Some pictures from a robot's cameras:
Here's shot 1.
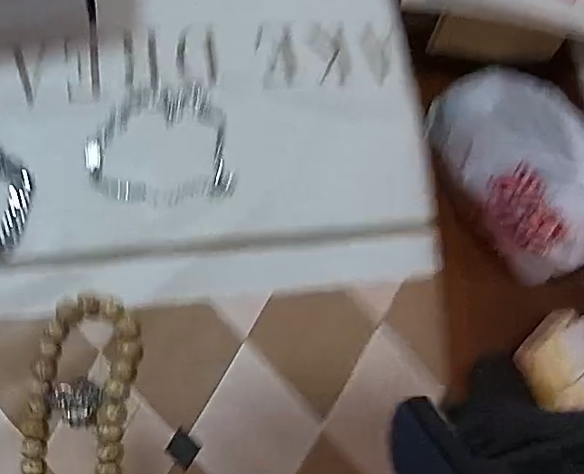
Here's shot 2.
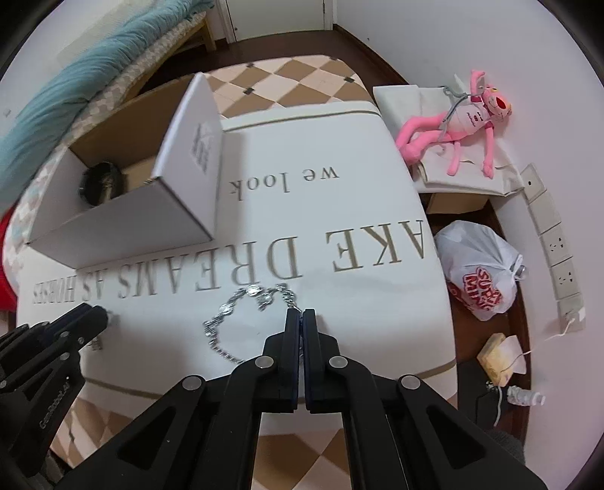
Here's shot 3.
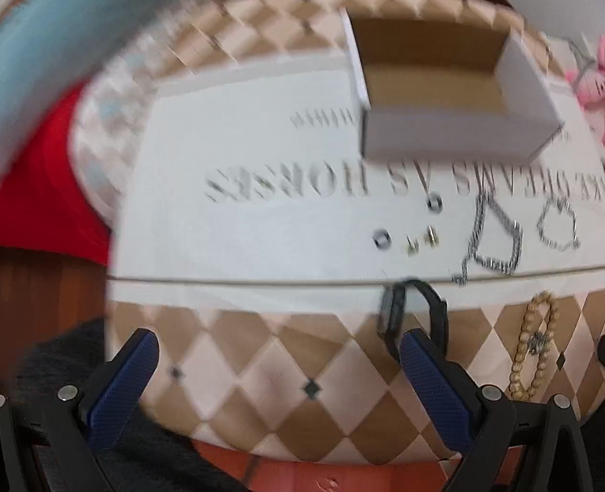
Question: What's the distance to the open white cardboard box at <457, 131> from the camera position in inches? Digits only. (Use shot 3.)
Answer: 7

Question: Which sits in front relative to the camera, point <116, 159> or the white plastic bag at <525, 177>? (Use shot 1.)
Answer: point <116, 159>

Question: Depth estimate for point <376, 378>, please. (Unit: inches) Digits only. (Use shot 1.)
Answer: 10

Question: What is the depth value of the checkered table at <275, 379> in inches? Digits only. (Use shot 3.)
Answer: 9

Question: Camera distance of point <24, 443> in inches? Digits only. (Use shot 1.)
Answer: 8

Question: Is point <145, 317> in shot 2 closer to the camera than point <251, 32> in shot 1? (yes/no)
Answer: yes

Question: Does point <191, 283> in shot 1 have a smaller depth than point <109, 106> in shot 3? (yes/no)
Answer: yes

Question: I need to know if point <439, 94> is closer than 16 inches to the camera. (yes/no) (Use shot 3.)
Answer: yes

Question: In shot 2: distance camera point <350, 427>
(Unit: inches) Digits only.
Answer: 2

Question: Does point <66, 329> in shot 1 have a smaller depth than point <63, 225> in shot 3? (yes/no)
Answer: yes

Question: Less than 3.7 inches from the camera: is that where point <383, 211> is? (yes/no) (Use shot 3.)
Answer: no

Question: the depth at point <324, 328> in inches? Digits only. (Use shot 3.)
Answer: 9

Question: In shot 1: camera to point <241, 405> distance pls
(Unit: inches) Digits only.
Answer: 9

